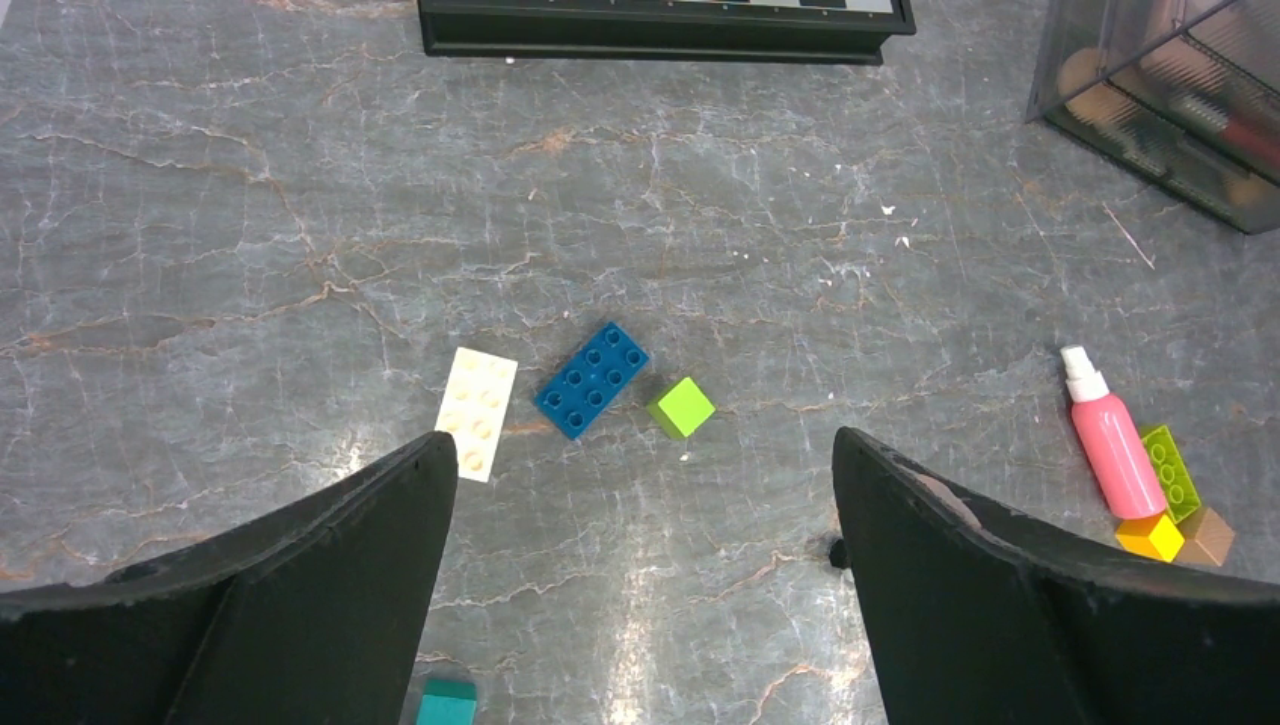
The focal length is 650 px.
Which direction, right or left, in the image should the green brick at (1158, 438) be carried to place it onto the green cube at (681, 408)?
left
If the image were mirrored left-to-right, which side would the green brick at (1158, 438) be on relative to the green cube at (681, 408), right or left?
left
